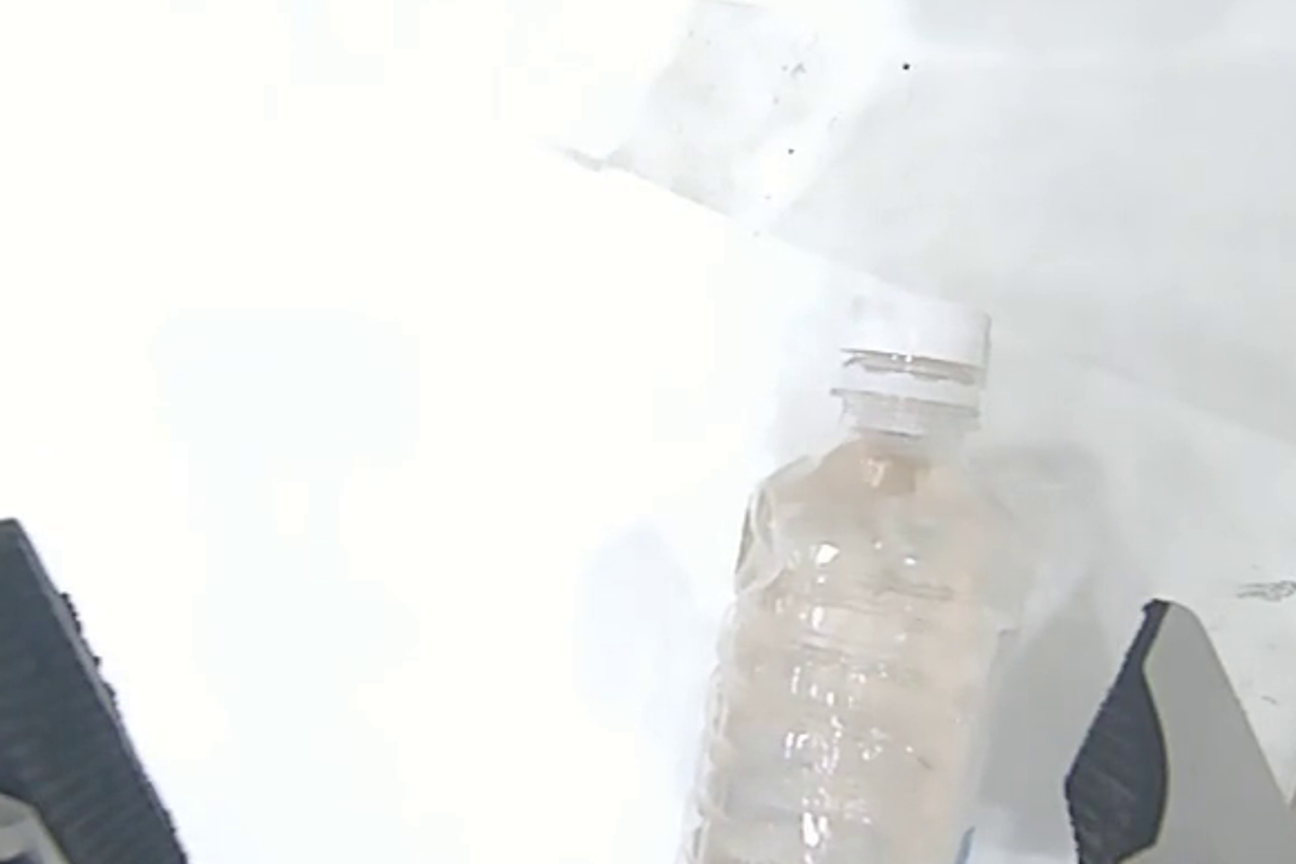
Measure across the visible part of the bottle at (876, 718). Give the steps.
Physical size ≈ 5.8 cm
Edges: (713, 684), (982, 741)
Size in pixels = √((982 - 713)² + (741 - 684)²) = 275 px
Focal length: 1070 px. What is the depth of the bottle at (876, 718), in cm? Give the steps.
Depth = focal length × physical size / size in pixels = 1070 × 5.8 / 275 = 22.6 cm
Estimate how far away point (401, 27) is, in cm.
26.6
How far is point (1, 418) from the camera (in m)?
0.30
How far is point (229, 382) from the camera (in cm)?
29.1
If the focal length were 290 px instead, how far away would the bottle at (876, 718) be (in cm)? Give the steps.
Depth = focal length × physical size / size in pixels = 290 × 5.8 / 275 = 6.1 cm
